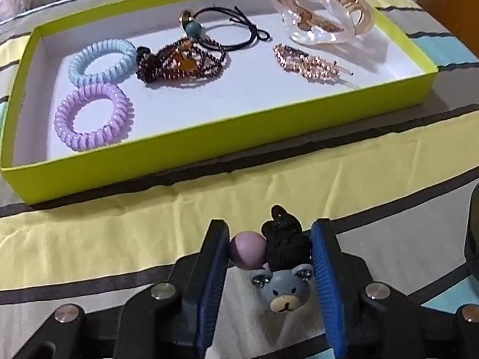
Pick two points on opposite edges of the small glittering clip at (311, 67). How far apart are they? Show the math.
Actual size ≈ 5.0 cm
Opposite edges: (274, 55), (339, 77)
Size in pixels = √((339 - 274)² + (77 - 55)²) = 69 px
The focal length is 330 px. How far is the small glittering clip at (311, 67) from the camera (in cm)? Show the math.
Depth = focal length × actual size / size in pixels = 330 × 5.0 / 69 = 23.9 cm
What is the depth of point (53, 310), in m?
0.116
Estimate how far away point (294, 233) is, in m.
0.120
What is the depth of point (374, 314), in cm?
7.4
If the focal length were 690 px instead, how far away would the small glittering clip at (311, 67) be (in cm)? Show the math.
Depth = focal length × actual size / size in pixels = 690 × 5.0 / 69 = 50.0 cm
